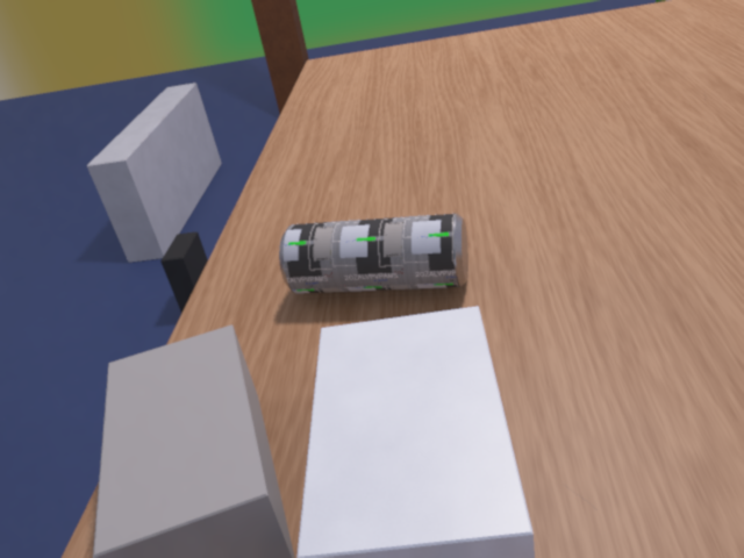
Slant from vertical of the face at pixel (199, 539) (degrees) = 0
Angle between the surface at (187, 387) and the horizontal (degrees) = 0
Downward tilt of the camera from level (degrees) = 32
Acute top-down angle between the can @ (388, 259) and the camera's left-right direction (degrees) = 10
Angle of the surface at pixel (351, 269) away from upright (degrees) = 10
